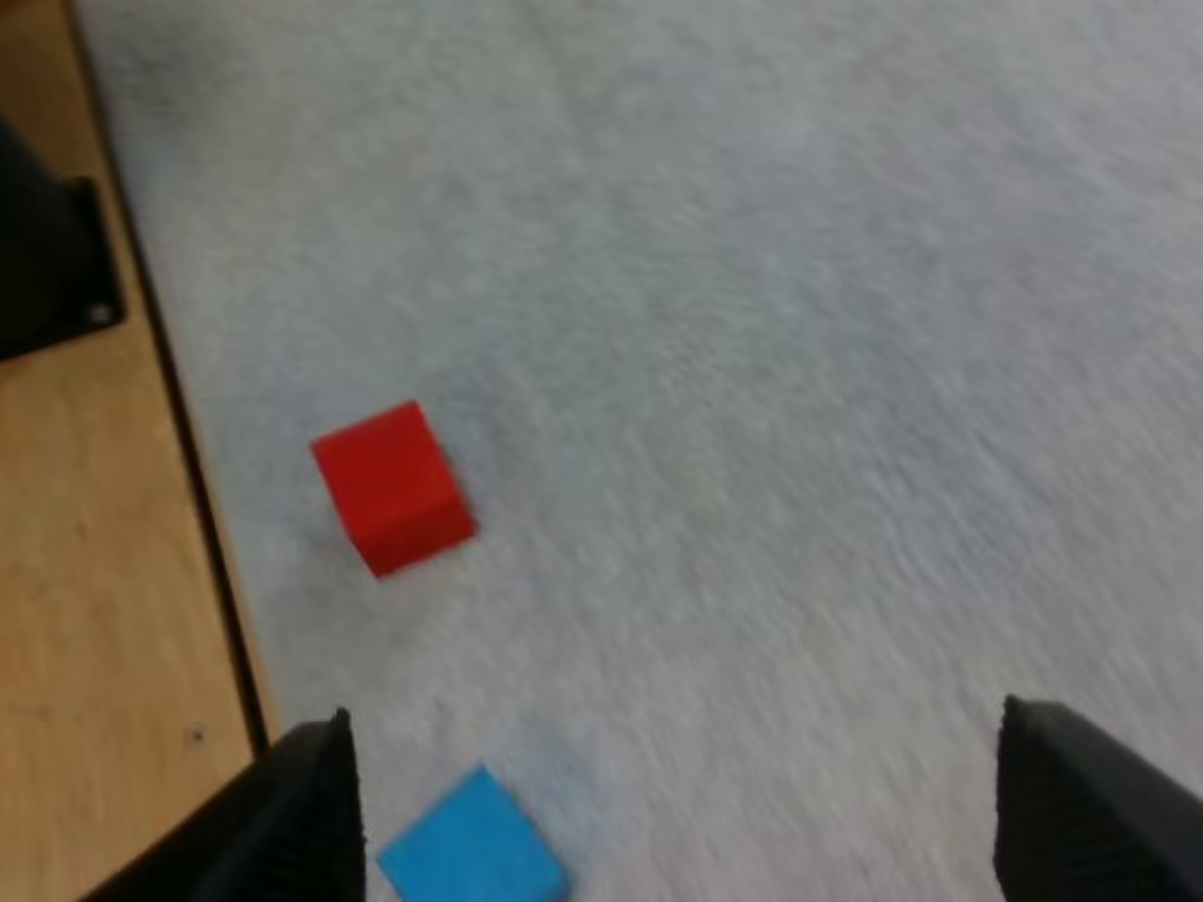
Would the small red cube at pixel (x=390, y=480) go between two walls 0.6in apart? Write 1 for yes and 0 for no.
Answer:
0
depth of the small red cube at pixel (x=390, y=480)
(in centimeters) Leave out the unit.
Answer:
38.2
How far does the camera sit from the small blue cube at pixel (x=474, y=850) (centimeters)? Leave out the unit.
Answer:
33.1
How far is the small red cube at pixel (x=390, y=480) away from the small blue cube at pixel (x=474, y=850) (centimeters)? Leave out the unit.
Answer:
12.3
